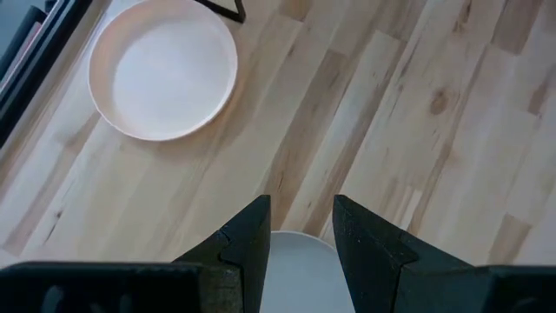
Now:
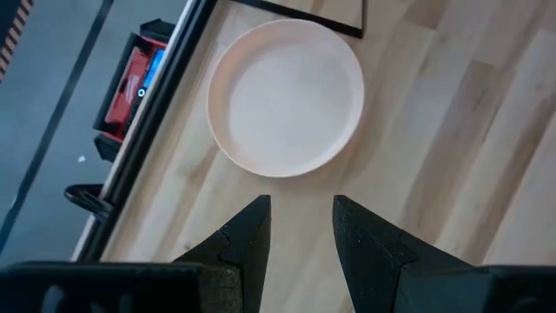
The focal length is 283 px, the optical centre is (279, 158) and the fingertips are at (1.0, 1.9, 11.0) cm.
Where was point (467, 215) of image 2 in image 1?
[319, 176]
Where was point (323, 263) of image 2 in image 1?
[196, 220]
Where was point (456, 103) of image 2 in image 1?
[315, 83]
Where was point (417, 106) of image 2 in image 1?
[285, 83]
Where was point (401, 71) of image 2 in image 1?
[273, 53]
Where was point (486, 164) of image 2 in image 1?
[335, 134]
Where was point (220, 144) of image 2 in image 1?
[100, 111]
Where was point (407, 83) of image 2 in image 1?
[278, 63]
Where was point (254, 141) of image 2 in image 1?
[136, 108]
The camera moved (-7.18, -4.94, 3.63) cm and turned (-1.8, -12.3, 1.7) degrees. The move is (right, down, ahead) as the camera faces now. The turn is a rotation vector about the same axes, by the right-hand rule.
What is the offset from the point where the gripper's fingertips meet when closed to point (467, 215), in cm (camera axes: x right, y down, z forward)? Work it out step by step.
Match in image 1: (319, 176)
Lens distortion: small
With the camera's turn undone = (319, 176) rotated by (1.8, 12.3, -1.7) degrees = (384, 166)
Parallax in x = 384 - 467 = -83 px
Pixels from centre = 384 - 279 = 105 px
Depth = (focal length × move right - pixels from centre × move ahead) / parallax = (283 × (-7.18) - 105 × 3.63) / (-83) = (-2031.94 - 381.15) / (-83) = -2413.09 / (-83) = 29.1 cm
Right of the camera ≈ 19.7 cm
Down from the camera ≈ 5.9 cm
Offset = (right, down, depth) - fingertips = (19.7, 5.9, 29.1) - (1.0, 1.9, 11.0) = (18.7, 4.0, 18.1) cm
Between the fingers? no
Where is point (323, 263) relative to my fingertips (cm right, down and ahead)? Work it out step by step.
Match in image 1: (196, 220)
Lens distortion: small
With the camera's turn undone = (196, 220) rotated by (1.8, 12.3, -1.7) degrees = (261, 210)
Parallax in x = 261 - 323 = -62 px
Pixels from centre = 261 - 279 = -18 px
Depth = (focal length × move right - pixels from centre × move ahead) / parallax = (283 × (-7.18) - (-18) × 3.63) / (-62) = (-2031.94 - (-65.34)) / (-62) = -1966.6 / (-62) = 31.7 cm
Right of the camera = (x - centre x) × depth / focal length = (323 - 279) × 31.7 / 283 = 4.9 cm
Down from the camera = (y - centre y) × depth / focal length = (263 - 158) × 31.7 / 283 = 11.8 cm
Offset = (right, down, depth) - fingertips = (4.9, 11.8, 31.7) - (1.0, 1.9, 11.0) = (3.9, 9.9, 20.7) cm
Between the fingers? no
